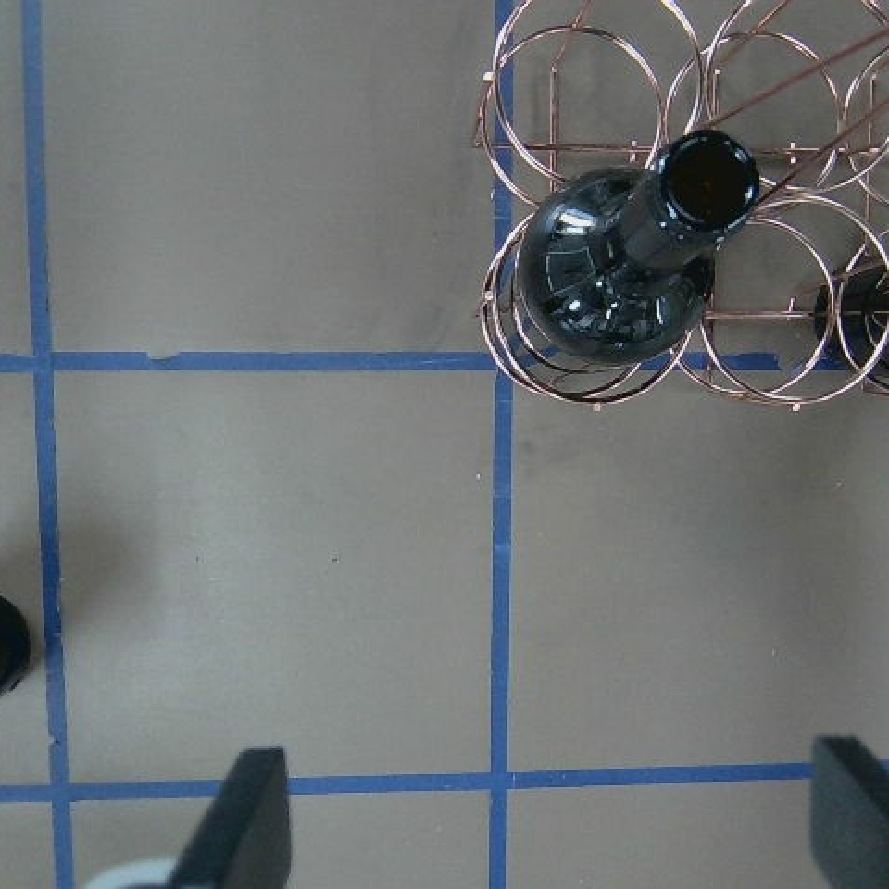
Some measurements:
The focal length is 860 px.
Relative to the gripper, where exactly is the bottle seen at (x=617, y=249): left/right, above/below, ahead/behind? [inches]
Answer:
To get to the bottle seen at (x=617, y=249): 1.2 inches right, 4.3 inches up and 4.7 inches forward.
